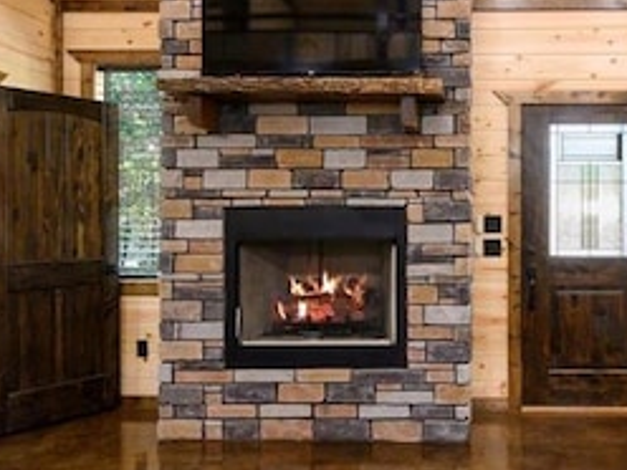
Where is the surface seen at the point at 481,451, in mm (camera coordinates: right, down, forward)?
(945, 1198, 3711)

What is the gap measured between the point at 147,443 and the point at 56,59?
269 cm

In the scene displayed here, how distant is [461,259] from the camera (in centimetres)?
389

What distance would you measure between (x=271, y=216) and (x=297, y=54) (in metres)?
0.93

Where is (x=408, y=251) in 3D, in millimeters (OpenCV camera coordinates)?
(573, 94, 3958)

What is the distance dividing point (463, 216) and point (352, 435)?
4.61 ft

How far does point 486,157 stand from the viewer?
4419mm

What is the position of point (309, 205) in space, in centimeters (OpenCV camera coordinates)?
(2, -17, 411)

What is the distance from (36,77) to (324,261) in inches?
93.3

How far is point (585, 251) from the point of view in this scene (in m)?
4.30

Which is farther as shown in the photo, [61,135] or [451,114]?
[61,135]

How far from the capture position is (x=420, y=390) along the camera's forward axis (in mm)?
3918

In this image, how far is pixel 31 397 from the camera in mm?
4634

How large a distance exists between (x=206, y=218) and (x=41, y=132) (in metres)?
1.26

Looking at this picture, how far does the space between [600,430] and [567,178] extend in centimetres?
164

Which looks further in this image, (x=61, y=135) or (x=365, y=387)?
(x=61, y=135)

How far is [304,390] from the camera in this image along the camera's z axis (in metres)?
4.08

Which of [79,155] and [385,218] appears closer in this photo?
[385,218]

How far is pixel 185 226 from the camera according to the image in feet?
14.1

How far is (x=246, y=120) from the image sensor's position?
13.8 ft

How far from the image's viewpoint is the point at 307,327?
13.9 ft
